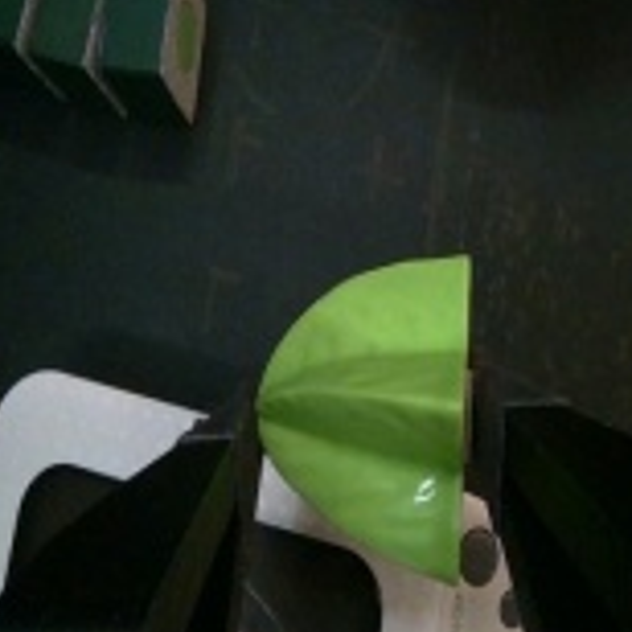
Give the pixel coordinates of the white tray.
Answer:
[55, 535]

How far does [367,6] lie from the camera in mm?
244

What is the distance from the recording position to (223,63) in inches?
9.64

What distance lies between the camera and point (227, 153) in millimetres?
243

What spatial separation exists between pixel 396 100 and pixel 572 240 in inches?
3.00

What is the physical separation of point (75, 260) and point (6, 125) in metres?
0.049

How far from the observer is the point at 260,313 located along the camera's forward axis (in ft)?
0.777

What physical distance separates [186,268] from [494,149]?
11.9 centimetres

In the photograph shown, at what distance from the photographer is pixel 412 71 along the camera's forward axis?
241 millimetres

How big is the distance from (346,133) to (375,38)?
0.030 metres

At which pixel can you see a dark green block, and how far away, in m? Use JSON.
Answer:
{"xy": [59, 2], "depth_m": 0.207}

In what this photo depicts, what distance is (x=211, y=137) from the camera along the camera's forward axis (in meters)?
0.243

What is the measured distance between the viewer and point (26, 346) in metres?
0.242

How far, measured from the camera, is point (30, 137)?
249 millimetres

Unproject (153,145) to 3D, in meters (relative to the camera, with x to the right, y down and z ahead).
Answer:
(-0.060, -0.048, 0.244)

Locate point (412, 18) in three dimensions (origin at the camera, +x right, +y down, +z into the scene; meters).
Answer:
(0.037, -0.085, 0.243)
